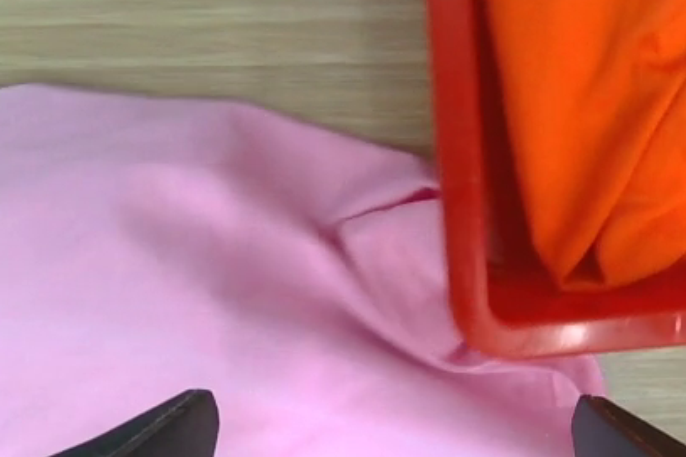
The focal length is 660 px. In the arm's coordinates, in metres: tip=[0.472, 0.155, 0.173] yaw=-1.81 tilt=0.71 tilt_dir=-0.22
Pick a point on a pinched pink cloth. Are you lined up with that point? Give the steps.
Pinched pink cloth: pixel (83, 257)
Spot straight below the gripper: (399, 311)
Gap right in the image ≈ -0.140 m
Gap up in the image ≈ 0.024 m
Image right, in the arm's axes = (cos(yaw), sin(yaw)) = (cos(-1.81), sin(-1.81)) = (-0.237, -0.972)
Image up, in the arm's axes = (-sin(yaw), cos(yaw)) = (0.972, -0.237)
Move = gap right * image right + gap up * image up = -0.140 * (-0.237, -0.972) + 0.024 * (0.972, -0.237) = (0.057, 0.130) m
New position = tip + move = (0.472, 0.155) + (0.057, 0.130) = (0.529, 0.285) m
Distance to move = sqrt(0.057^2 + 0.130^2) = 0.142 m
Lined up (within 0.02 m)? 0.142 >= 0.02, so no
